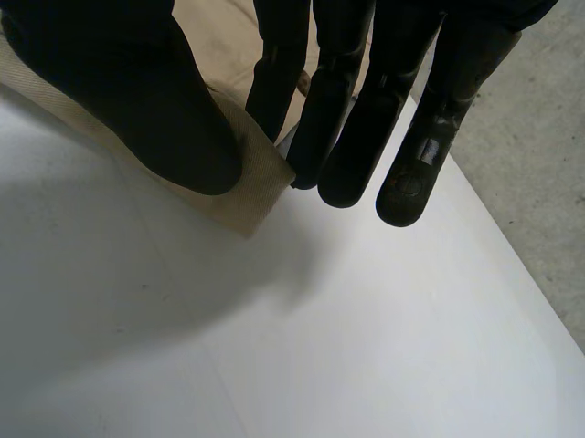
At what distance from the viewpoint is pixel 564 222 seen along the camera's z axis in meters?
0.50

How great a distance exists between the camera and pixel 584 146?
18.61 inches

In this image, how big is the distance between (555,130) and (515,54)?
0.395 feet

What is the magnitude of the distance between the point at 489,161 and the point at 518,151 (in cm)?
4.0

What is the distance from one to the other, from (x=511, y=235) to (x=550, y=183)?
0.297 feet

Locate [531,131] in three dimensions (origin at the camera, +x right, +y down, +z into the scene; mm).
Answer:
(342, -119, 503)

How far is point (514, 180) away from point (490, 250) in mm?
161

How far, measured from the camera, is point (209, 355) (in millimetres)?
126

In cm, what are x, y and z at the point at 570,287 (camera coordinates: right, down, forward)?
(40.1, 10.3, 50.8)

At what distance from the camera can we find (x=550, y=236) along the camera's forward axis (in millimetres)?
512

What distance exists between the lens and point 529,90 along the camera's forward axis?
1.628 ft

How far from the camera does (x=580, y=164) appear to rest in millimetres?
478

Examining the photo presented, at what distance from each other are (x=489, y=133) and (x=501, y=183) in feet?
0.25

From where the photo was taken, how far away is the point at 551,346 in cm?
40.4

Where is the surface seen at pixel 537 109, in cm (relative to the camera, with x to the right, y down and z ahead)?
(34.4, -14.9, 49.5)

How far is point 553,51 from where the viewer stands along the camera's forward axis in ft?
1.55

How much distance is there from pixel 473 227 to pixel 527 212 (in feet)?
0.53

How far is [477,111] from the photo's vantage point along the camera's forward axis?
537mm
